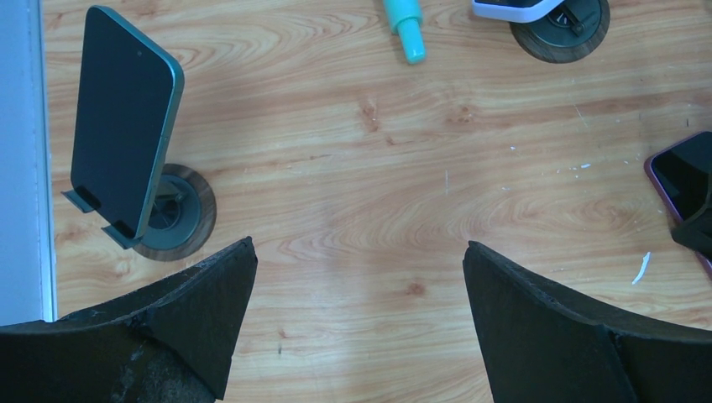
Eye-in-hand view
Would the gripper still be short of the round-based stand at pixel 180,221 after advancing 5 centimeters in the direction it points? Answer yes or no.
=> yes
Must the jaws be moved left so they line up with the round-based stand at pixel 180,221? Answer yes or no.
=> yes
